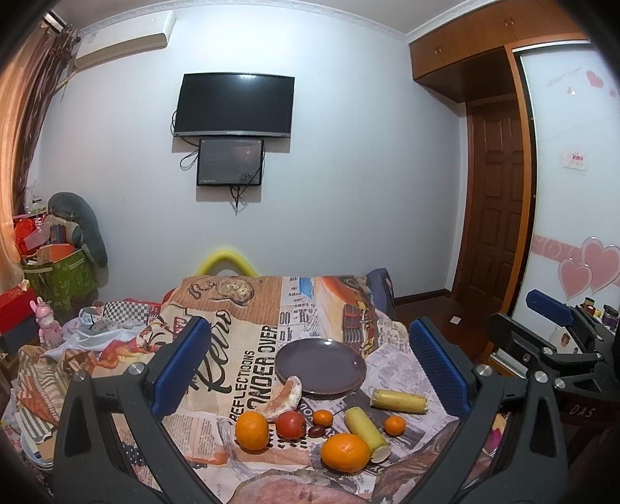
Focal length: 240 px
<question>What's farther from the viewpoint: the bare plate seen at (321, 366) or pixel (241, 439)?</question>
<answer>That's the bare plate seen at (321, 366).</answer>
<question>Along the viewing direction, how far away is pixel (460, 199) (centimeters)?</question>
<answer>Close to 198.1 cm.</answer>
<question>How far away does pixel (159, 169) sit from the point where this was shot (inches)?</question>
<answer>The camera is 47.9 in from pixel (159, 169).</answer>
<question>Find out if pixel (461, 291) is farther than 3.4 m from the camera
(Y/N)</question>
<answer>N.</answer>
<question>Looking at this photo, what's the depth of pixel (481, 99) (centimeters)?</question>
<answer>Somewhere near 148.3 cm.</answer>
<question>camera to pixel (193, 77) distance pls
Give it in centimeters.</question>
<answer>Approximately 106.0 cm.</answer>
